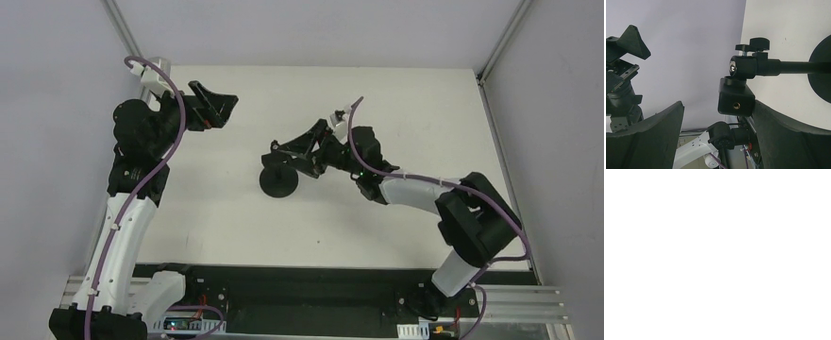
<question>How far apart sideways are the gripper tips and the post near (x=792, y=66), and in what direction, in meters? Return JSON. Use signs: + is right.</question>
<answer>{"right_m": 0.095}</answer>
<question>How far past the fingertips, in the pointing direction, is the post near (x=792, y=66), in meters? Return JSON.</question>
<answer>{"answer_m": 0.047}</answer>
